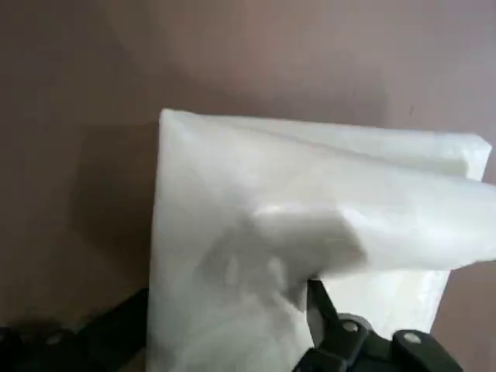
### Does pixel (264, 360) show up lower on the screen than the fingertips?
yes

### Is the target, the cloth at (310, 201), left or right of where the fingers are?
right

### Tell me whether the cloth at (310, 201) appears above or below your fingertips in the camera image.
above

